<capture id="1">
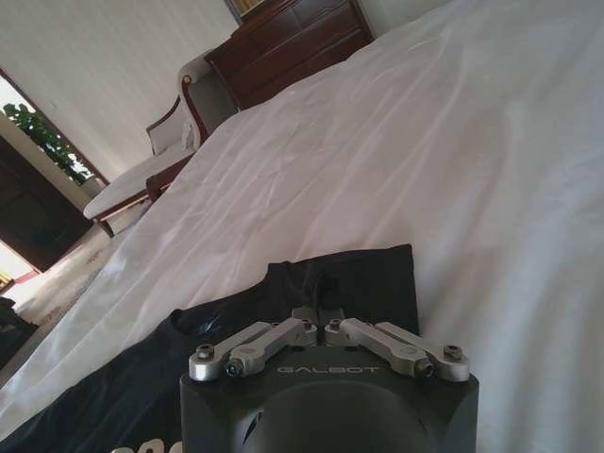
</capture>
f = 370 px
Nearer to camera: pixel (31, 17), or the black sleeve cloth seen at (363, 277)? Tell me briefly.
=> I'd say the black sleeve cloth seen at (363, 277).
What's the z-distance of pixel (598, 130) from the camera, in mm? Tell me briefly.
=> It's roughly 359 mm from the lens.
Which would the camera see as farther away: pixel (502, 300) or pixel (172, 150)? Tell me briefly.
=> Probably pixel (172, 150).
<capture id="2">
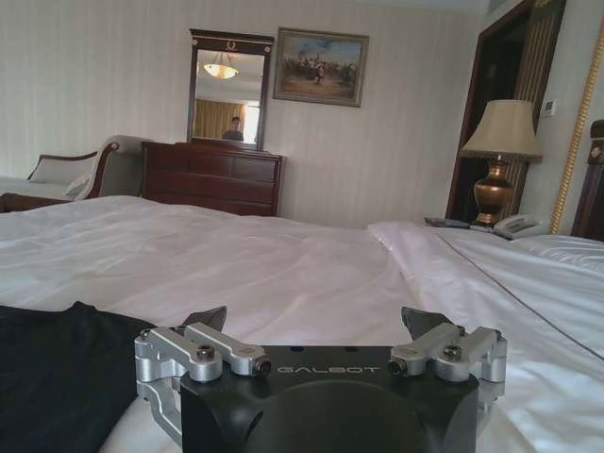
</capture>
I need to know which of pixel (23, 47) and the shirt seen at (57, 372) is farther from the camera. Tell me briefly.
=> Probably pixel (23, 47).
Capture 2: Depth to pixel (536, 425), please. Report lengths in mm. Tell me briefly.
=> It's about 385 mm away.
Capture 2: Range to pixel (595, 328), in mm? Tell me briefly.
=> Pixel (595, 328) sits about 567 mm away.
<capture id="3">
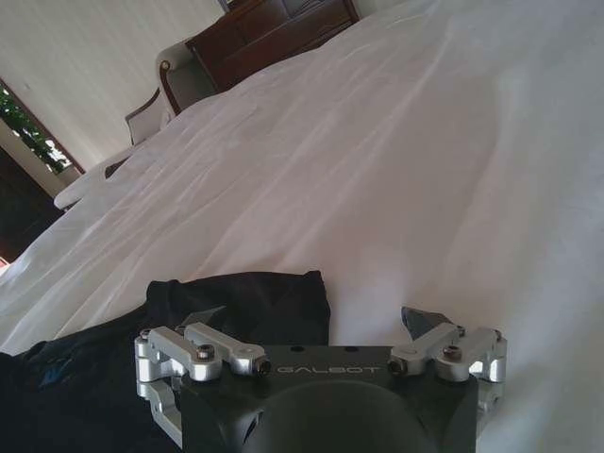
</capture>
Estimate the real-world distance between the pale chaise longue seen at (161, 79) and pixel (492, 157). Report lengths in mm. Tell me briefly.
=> Straight line: 2723 mm.
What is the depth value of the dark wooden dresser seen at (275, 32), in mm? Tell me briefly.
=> It's roughly 2522 mm from the lens.
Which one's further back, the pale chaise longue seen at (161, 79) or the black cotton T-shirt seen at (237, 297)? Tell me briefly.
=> The pale chaise longue is farther.
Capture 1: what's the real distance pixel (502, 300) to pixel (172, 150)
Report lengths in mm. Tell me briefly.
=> Somewhere around 3517 mm.
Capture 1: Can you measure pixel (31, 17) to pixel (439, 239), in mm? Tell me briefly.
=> My estimate is 4295 mm.
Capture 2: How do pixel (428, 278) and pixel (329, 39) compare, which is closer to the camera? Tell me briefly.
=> pixel (428, 278)
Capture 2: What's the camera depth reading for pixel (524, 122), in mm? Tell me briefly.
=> I'd estimate 2005 mm.
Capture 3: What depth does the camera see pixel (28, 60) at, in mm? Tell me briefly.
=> I'd estimate 3404 mm.
